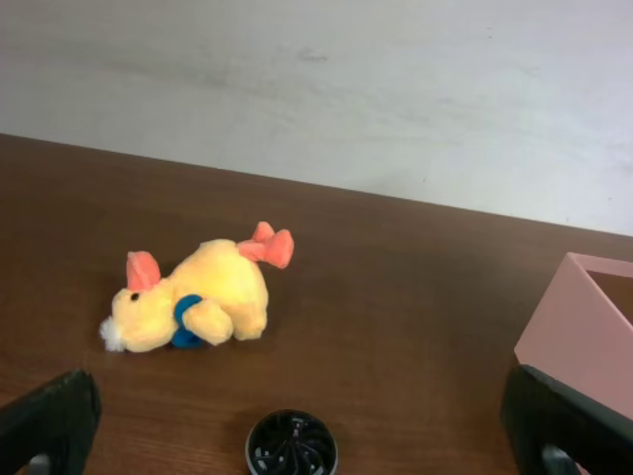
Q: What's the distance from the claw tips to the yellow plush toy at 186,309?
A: 222 mm
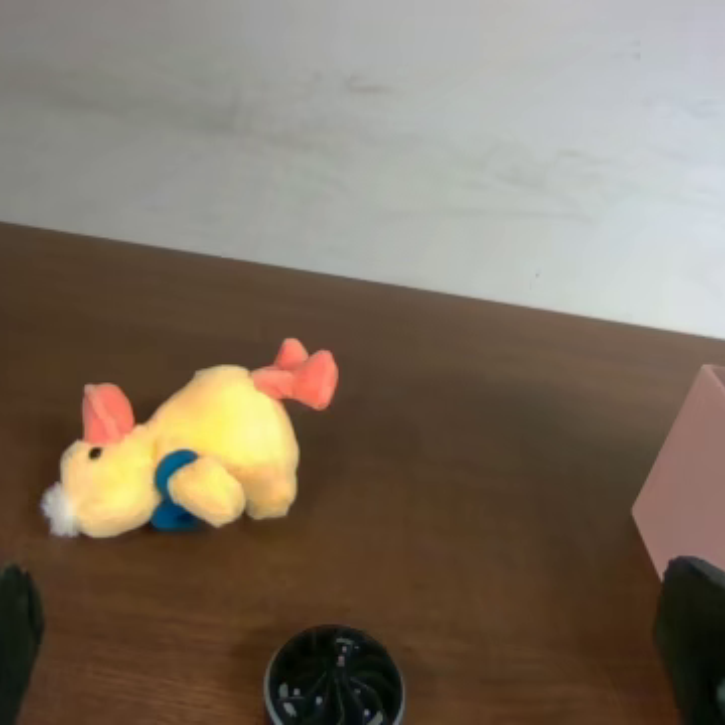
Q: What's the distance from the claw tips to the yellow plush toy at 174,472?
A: 222 mm
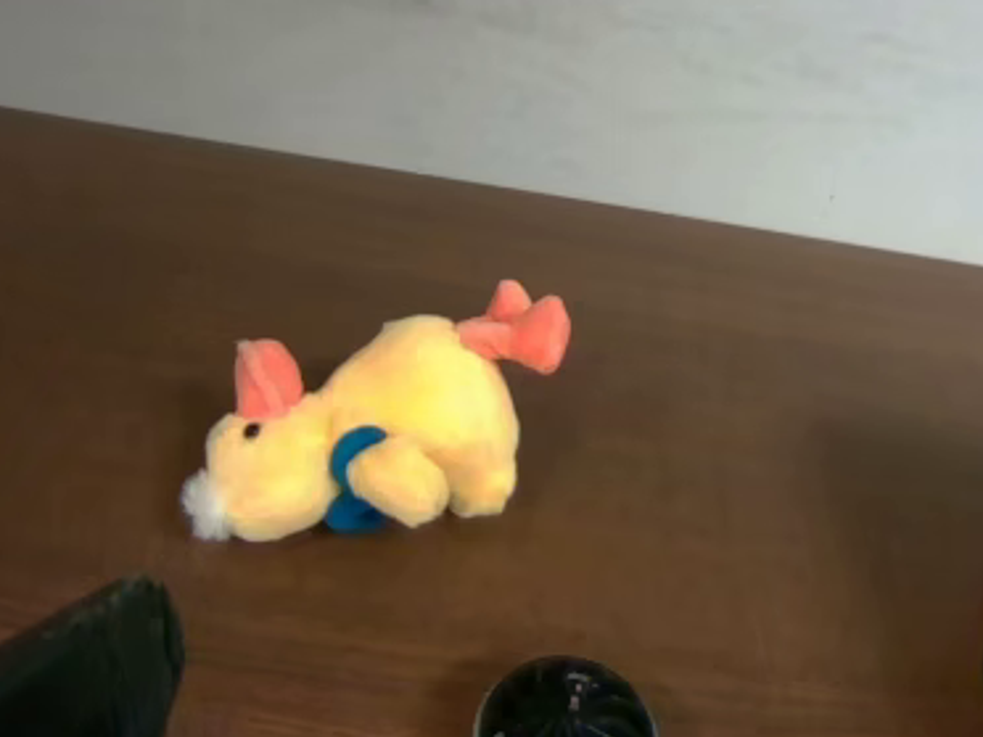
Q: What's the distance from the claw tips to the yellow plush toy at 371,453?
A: 218 mm
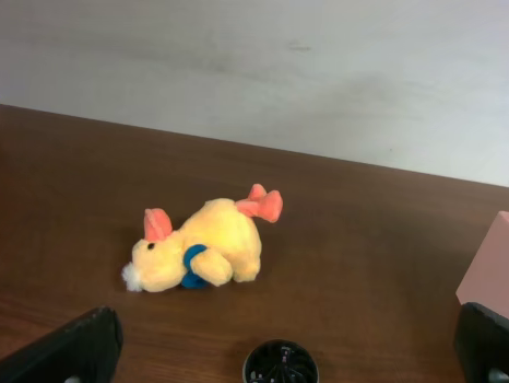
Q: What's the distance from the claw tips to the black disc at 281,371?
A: 164 mm
